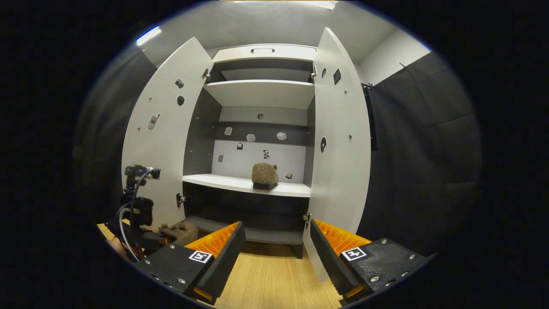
The range from the camera to the spot at [366, 141] is 0.16 metres.
Between the spot at [372, 228] and the spot at [215, 235], the distance is 1.08 metres.
Checking the spot at [366, 234] against the spot at [236, 92], the farther from the camera turns out to be the spot at [366, 234].
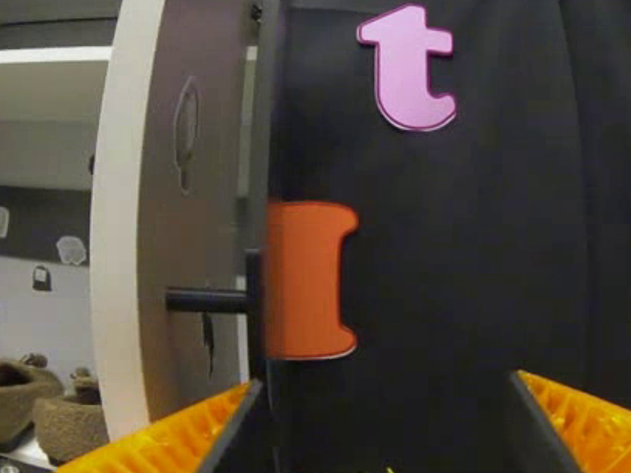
The range from the camera to the spot at [610, 282] is 0.82 metres.
Between the spot at [526, 345] and the spot at [23, 99], the distance is 0.91 metres.
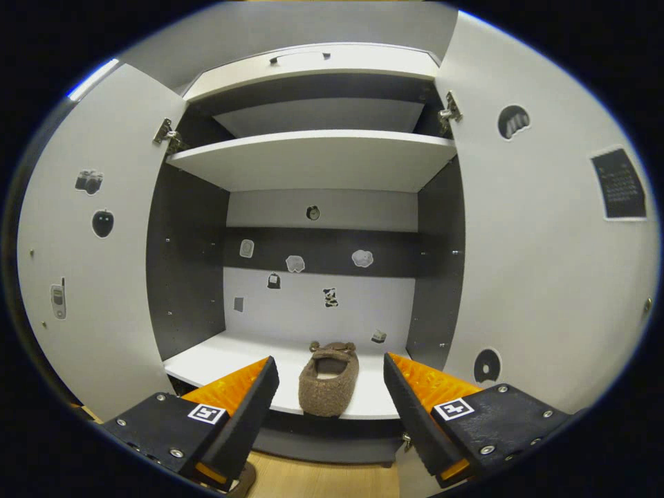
The range from the camera to the spot at [340, 191] is 0.53 metres.
Between the spot at [187, 204] and the spot at [316, 295], the distance is 0.39 metres.
